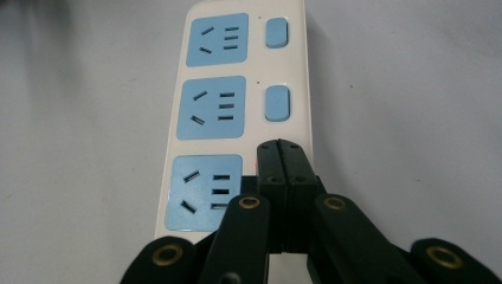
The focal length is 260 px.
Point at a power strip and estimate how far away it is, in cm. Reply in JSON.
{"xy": [240, 103], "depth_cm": 12.5}
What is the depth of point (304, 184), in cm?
7.4
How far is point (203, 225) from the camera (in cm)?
10.9
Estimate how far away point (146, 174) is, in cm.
15.5
